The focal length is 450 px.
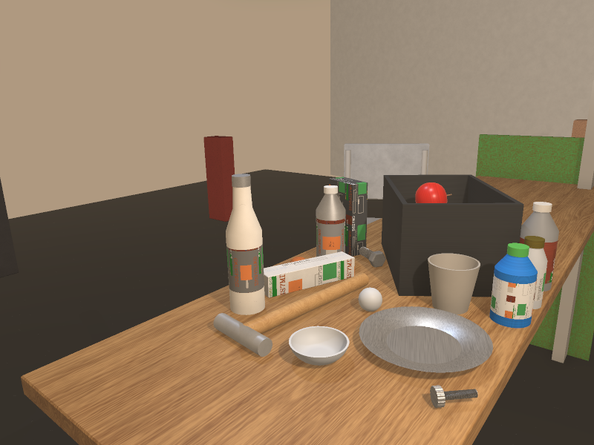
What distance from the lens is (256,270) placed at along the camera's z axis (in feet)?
2.438

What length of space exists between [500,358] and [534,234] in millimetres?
286

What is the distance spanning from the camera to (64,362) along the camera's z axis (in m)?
0.629

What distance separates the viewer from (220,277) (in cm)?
283.7

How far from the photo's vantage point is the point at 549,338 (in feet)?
6.446

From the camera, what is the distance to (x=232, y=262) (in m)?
0.737

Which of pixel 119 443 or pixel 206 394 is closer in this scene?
pixel 119 443

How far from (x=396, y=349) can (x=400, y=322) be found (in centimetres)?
7.6

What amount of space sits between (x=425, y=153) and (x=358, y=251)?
1367 mm

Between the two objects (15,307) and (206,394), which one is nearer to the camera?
(206,394)

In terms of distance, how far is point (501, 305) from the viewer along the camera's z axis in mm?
700

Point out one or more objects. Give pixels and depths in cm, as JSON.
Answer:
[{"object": "bottle", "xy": [514, 288], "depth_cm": 68.2}, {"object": "box", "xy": [354, 211], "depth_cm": 99.6}, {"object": "plate", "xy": [425, 339], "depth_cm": 66.3}]

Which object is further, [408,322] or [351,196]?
[351,196]

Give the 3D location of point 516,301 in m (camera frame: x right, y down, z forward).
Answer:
(0.333, 0.120, 0.686)

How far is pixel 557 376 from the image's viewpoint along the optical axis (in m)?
1.787

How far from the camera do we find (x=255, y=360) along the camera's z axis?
62.6 cm

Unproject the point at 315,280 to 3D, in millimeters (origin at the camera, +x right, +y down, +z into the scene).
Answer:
(36, 111, 862)

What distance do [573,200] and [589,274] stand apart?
486 millimetres
